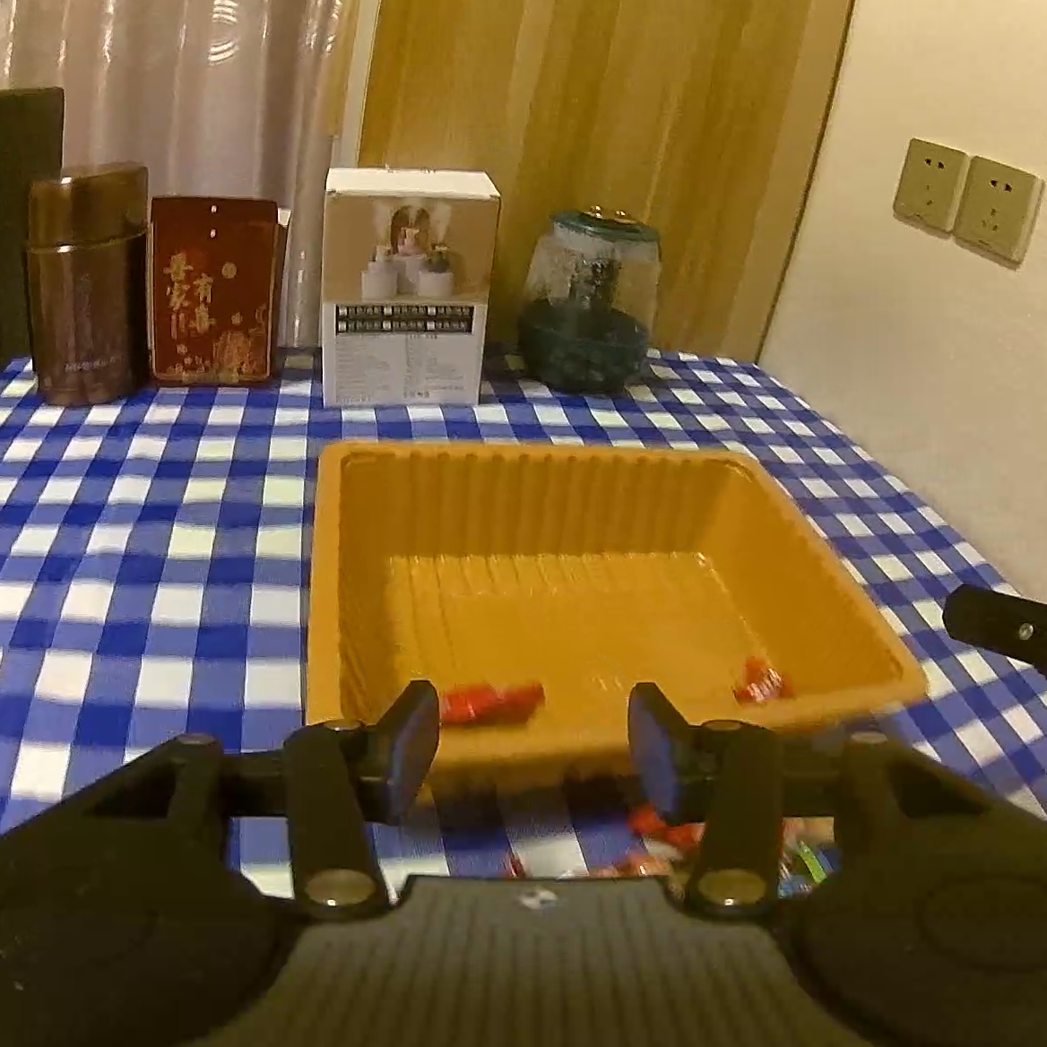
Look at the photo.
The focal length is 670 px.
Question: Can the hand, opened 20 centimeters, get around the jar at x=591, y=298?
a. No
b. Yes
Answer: b

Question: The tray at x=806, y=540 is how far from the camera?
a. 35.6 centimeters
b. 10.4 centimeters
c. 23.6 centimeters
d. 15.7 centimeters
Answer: a

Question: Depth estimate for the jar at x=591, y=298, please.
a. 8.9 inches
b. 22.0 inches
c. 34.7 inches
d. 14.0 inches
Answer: b

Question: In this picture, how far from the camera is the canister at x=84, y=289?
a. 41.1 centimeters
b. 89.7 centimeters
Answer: a

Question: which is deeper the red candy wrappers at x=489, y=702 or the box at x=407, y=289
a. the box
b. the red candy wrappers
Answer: a

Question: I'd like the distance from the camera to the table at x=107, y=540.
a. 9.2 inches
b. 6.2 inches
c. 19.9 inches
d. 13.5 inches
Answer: d

